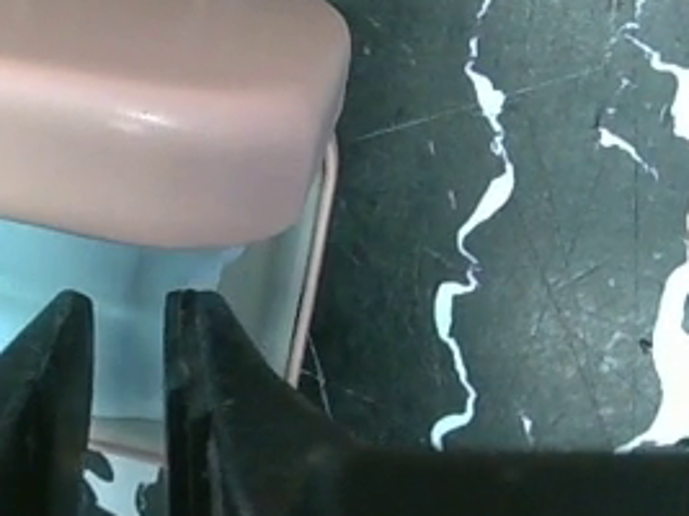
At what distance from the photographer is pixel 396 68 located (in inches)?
6.59

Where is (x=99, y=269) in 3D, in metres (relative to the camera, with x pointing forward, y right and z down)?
(0.166, -0.041, 0.002)

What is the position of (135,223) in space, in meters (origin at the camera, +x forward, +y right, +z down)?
(0.088, -0.018, -0.003)

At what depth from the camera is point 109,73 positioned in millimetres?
88

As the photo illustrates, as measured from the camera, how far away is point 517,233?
17.4 cm

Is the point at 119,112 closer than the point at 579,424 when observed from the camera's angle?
Yes

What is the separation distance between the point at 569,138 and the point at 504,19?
2.2 cm

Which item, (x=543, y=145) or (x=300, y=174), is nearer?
(x=300, y=174)

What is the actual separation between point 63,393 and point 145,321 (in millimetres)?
62

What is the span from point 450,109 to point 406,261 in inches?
1.05

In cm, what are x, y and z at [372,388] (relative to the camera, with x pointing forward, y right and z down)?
(18.3, 0.4, 2.3)

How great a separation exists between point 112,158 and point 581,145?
3.99 inches

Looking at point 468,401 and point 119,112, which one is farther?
point 468,401

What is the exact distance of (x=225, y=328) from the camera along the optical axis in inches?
4.81

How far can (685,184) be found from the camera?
0.170 metres

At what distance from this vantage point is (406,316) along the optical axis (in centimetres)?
17.9

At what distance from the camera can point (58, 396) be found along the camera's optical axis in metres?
0.104

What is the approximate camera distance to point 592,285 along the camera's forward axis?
17.5cm

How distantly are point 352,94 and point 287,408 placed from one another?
0.274ft

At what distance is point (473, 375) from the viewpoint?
181 mm

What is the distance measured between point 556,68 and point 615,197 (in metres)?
0.023
